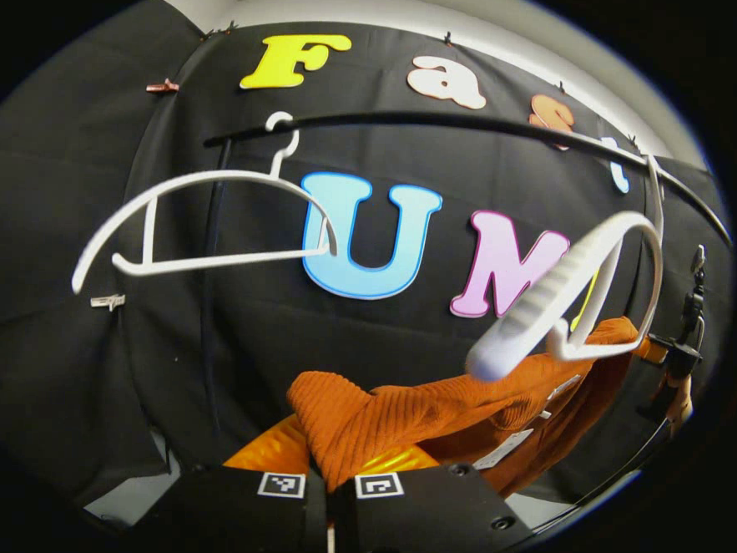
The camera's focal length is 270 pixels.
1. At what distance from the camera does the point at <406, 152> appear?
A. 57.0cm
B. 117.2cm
A. 57.0cm
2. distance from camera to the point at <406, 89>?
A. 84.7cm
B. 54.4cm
B. 54.4cm
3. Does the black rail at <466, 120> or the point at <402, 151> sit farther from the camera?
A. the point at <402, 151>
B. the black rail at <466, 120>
A. the point at <402, 151>
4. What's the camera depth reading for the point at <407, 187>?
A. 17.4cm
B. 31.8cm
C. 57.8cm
C. 57.8cm
